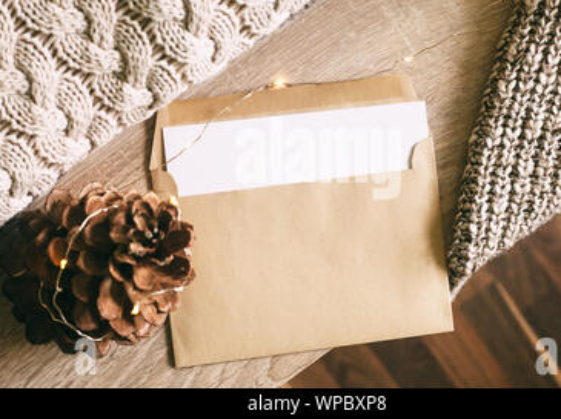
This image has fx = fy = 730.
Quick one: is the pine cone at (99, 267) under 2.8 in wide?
No.
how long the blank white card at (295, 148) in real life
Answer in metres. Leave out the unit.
0.152
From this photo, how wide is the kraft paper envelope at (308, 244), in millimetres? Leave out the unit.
151
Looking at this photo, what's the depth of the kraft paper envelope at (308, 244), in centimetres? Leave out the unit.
42.7
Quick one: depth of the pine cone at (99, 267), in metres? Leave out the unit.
0.378
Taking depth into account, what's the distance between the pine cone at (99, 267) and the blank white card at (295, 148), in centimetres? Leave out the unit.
12.8
